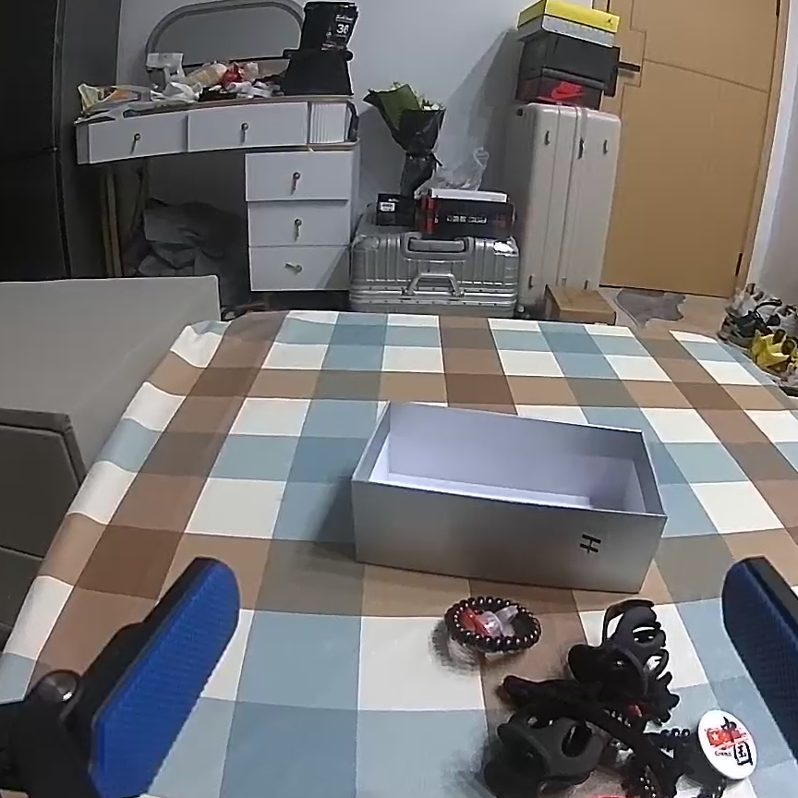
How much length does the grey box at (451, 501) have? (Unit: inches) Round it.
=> about 7 in
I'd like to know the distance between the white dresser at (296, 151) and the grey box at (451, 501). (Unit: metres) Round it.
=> about 1.58 m
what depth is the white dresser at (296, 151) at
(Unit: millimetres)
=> about 1544 mm
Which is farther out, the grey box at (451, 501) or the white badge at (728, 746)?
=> the grey box
